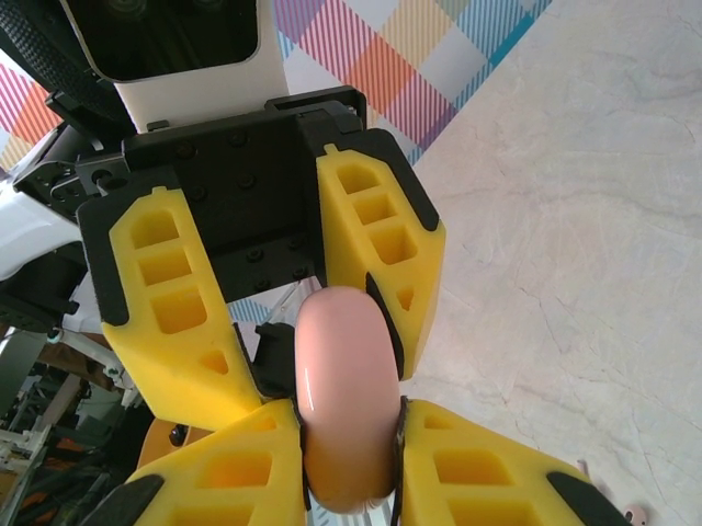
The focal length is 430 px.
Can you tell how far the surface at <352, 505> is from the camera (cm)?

Roughly 8.2 cm from the viewpoint.

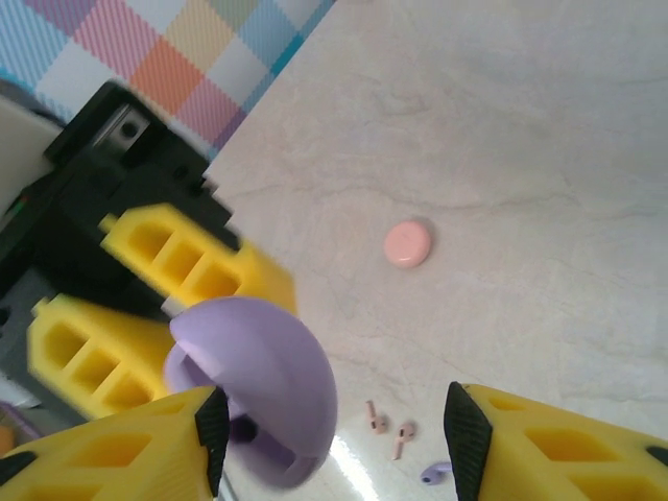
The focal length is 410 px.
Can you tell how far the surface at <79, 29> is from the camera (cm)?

Roughly 56.7 cm from the viewpoint.

